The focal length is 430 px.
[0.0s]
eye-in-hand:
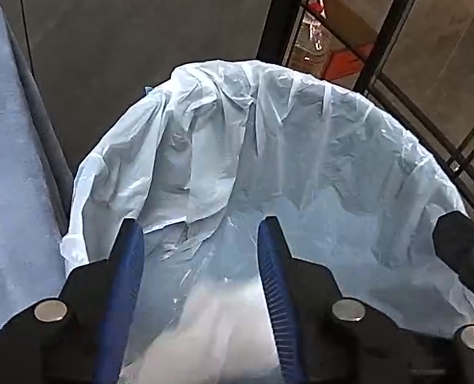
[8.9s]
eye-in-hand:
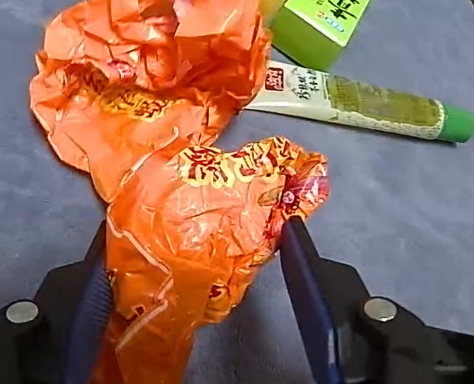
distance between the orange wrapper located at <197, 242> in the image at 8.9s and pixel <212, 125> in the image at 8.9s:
3 inches
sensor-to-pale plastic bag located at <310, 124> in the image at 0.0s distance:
12 inches
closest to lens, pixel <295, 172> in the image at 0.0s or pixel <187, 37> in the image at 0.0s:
Pixel <295, 172> in the image at 0.0s
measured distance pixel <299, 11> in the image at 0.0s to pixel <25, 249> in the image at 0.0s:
35 inches
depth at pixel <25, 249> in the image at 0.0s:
8 inches
